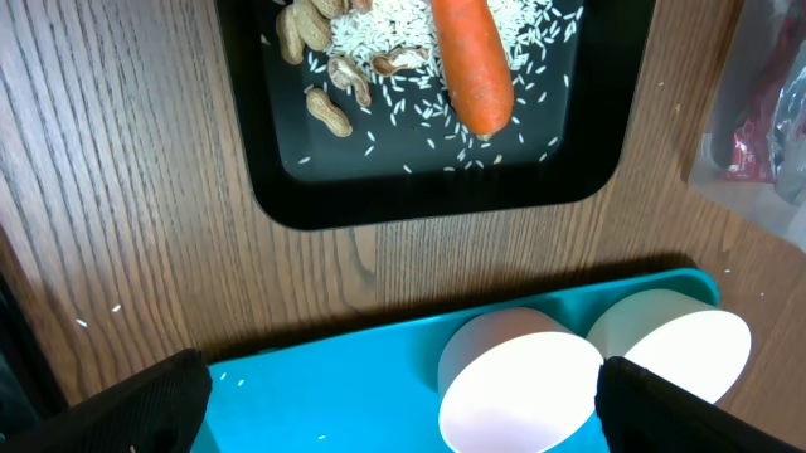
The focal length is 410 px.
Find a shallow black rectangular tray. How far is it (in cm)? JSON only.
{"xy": [348, 190], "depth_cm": 22.8}
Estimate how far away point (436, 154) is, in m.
0.233
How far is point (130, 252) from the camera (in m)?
0.227
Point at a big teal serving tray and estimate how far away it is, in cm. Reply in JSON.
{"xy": [334, 394], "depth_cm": 30.0}
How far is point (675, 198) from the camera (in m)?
0.286
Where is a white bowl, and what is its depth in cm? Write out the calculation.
Location: (684, 339)
Opposite edges: (610, 309), (742, 367)
Size in pixels = √((742 - 610)² + (367 - 309)²) = 144 px
Physical size ≈ 10.7 cm
Depth = focal length · physical size / size in pixels = 410 · 10.7 / 144 = 30.5 cm
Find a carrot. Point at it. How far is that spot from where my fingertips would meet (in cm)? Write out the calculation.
Where the fingertips would meet: at (400, 372), depth ≈ 9.5 cm
Carrot: at (474, 58), depth ≈ 18.6 cm
Ahead = object depth - fingertip depth = 18.6 - 9.5 = 9.1 cm
Right of the fingertips ≈ 3.3 cm
Down from the fingertips ≈ -11.1 cm
Total distance = √(ahead² + right² + down²) = √(9.1² + 3.3² + (-11.1)²) = 14.7 cm
